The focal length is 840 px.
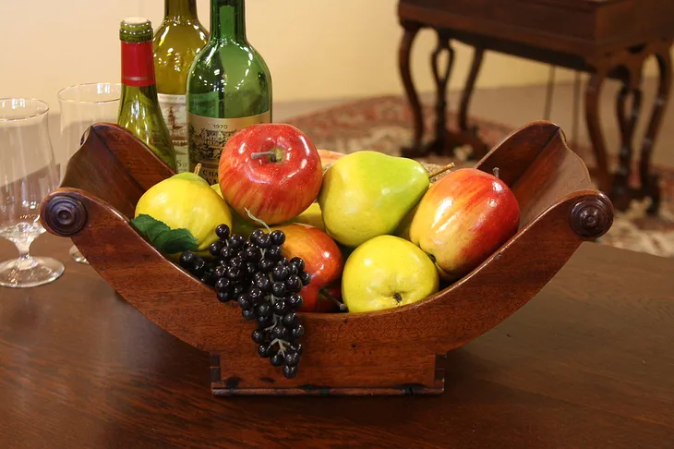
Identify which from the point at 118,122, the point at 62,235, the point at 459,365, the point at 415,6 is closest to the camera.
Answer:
the point at 62,235

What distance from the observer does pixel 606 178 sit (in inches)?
104

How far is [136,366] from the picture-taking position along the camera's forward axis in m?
0.82

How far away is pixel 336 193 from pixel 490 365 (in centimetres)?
23

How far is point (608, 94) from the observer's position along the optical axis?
4.21 metres

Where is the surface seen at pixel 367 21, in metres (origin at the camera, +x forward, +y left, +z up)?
(3.76, -0.13, 0.91)

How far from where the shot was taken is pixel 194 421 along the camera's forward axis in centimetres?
74

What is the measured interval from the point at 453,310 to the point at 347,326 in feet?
0.31

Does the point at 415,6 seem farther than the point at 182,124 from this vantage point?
Yes

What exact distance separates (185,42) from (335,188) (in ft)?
1.33

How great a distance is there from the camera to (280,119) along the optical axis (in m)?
3.46

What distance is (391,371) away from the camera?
2.53ft

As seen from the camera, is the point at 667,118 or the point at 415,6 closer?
the point at 415,6

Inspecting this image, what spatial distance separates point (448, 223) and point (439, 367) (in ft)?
0.44

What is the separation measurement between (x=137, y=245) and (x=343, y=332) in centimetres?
19

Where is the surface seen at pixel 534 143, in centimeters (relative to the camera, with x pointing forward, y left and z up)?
(91, -21, 9)

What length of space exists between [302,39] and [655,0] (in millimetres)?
1554

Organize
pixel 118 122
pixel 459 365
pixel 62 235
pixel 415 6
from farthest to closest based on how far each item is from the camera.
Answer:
1. pixel 415 6
2. pixel 118 122
3. pixel 459 365
4. pixel 62 235

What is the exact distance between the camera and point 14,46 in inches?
115

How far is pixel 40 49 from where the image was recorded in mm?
2969

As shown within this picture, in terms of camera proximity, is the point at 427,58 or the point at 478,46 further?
the point at 427,58

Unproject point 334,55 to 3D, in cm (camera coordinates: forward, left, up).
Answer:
(372, 1, 75)

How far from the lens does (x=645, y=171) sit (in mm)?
2764
